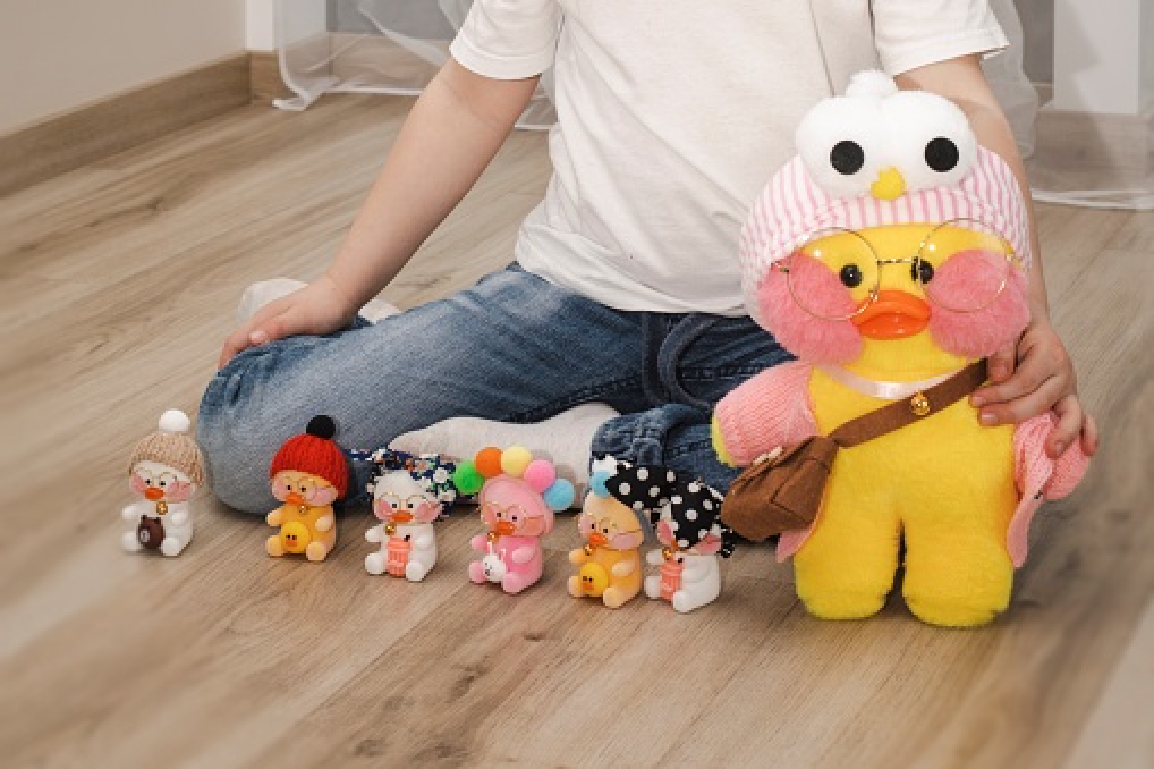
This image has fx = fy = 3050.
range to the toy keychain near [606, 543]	1.75 m
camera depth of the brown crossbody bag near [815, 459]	1.68 m
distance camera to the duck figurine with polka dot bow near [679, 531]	1.72 m
